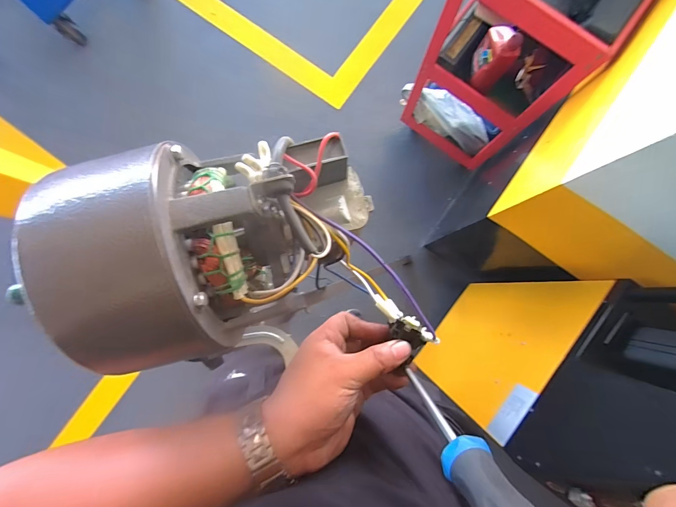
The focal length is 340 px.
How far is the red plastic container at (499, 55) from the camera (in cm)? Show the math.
Edges: (513, 28), (475, 88)
Physical size ~ 18.5 cm
Size in the image = sqrt((513 - 475)**2 + (88 - 28)**2) = 71 px
Distance = focal length * physical size / size in the image = 340 * 18.5 / 71 = 88.6 cm
